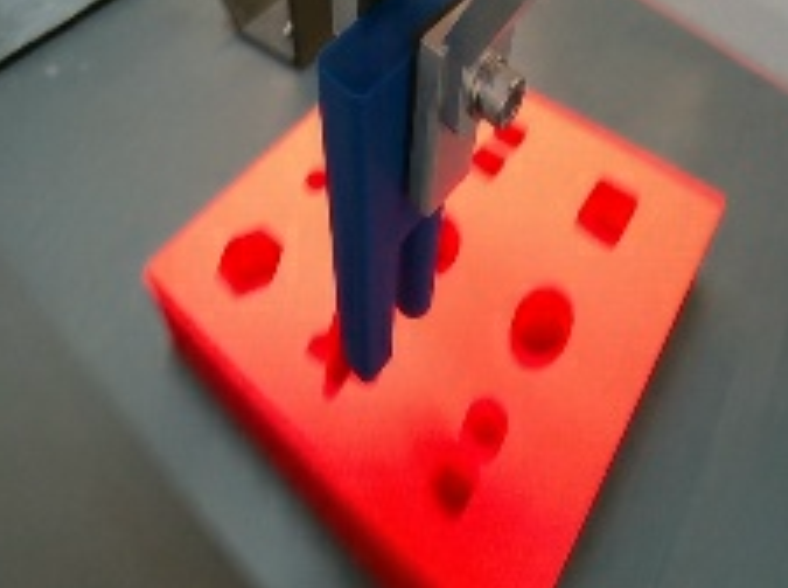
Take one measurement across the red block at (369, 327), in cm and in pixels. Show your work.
Physical span ≈ 23.4 cm
Endpoints: (181, 233), (613, 449)
Span in pixels = √((613 − 181)² + (449 − 233)²) = 483 px
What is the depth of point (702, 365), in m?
0.31
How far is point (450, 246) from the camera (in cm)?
31.3
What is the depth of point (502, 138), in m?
0.35
